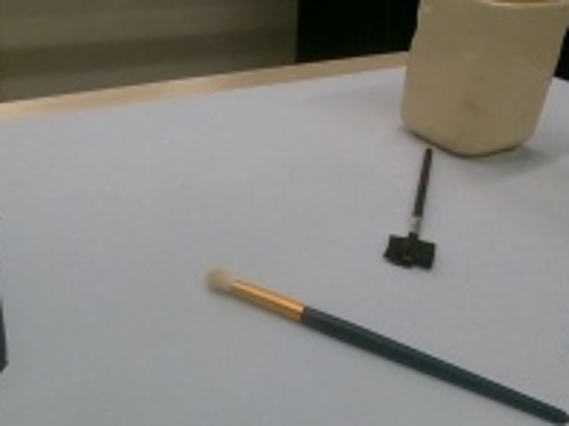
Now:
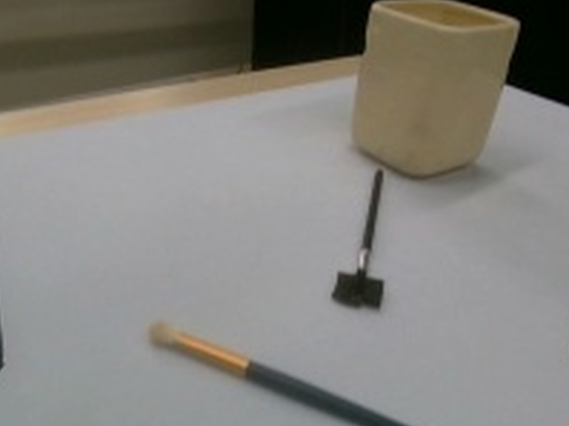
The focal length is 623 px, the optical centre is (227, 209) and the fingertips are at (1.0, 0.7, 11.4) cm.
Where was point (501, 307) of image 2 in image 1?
[554, 272]
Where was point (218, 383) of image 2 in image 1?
[273, 328]
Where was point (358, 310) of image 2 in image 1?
[410, 269]
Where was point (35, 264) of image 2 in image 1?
[88, 222]
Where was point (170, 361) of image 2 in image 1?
[226, 306]
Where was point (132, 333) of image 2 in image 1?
[189, 280]
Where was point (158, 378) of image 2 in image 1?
[215, 320]
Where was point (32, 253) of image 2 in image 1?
[85, 212]
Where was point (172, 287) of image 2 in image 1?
[226, 243]
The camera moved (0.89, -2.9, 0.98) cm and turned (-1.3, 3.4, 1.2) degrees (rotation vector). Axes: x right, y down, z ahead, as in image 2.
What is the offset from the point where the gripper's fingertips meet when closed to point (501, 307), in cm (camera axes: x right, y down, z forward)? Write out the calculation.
Match in image 1: (554, 272)
Lens distortion: small
Without the rotation = (554, 272) rotated by (1.3, -3.4, -1.2) degrees = (509, 250)
Disparity in y = 250 - 307 = -57 px
Pixels from centre = 250 - 209 = 41 px
Depth = (focal length × move down - pixels from centre × move ahead) / disparity = (623 × (-2.9) - 41 × 0.98) / (-57) = (-1806.7 - 40.18) / (-57) = -1846.88 / (-57) = 32.4 cm
Right of the camera = (x - centre x) × depth / focal length = (501 - 227) × 32.4 / 623 = 14.2 cm
Down from the camera = (y - centre y) × depth / focal length = (307 - 209) × 32.4 / 623 = 5.1 cm
From the fingertips = (right, down, depth) - fingertips = (14.2, 5.1, 32.4) - (1.0, 0.7, 11.4) = (13.2, 4.4, 21.0) cm
If I closed now, would that point be between the fingertips? no
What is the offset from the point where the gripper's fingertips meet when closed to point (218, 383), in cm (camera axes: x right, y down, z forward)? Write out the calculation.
Match in image 1: (273, 328)
Lens distortion: small
Without the rotation = (273, 328) rotated by (1.3, -3.4, -1.2) degrees = (238, 313)
Disparity in y = 313 - 383 = -70 px
Pixels from centre = 313 - 209 = 104 px
Depth = (focal length × move down - pixels from centre × move ahead) / disparity = (623 × (-2.9) - 104 × 0.98) / (-70) = (-1806.7 - 101.92) / (-70) = -1908.62 / (-70) = 27.3 cm
Right of the camera = (x - centre x) × depth / focal length = (218 - 227) × 27.3 / 623 = -0.4 cm
Down from the camera = (y - centre y) × depth / focal length = (383 - 209) × 27.3 / 623 = 7.6 cm
From the fingertips = (right, down, depth) - fingertips = (-0.4, 7.6, 27.3) - (1.0, 0.7, 11.4) = (-1.4, 6.9, 15.9) cm
If I closed now, would that point be between the fingertips? no
